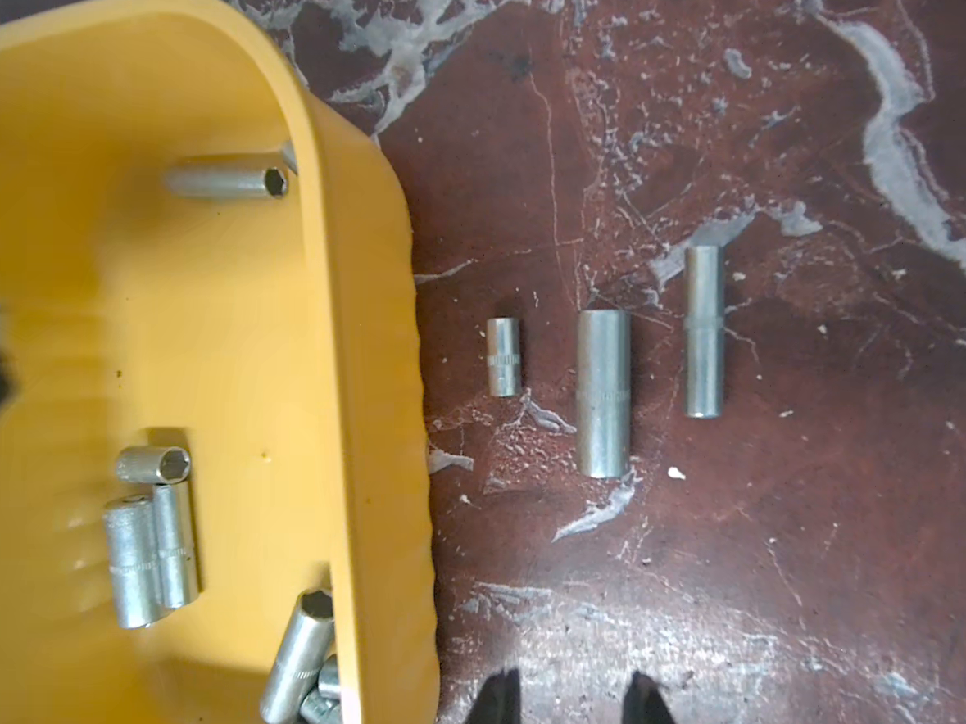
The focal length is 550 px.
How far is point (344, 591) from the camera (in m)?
0.137
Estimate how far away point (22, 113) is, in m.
0.176
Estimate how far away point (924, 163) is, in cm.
15.4
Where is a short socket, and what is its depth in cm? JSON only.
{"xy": [127, 516], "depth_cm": 21.9}
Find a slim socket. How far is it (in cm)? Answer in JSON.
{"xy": [307, 639], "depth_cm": 20.0}
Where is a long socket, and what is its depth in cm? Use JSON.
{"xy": [602, 325], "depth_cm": 16.6}
